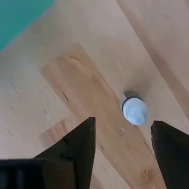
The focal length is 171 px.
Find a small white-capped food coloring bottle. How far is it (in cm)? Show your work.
Location: (133, 110)
Edge pixels: (124, 116), (143, 100)
Apparent span = √((143 - 124)² + (116 - 100)²) = 25 px
Real span ≈ 1.8 cm
Depth = focal length · real span / apparent span = 171 · 1.8 / 25 = 12.3 cm
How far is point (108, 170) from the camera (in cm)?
17.2
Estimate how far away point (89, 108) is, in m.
0.157
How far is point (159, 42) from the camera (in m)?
0.147
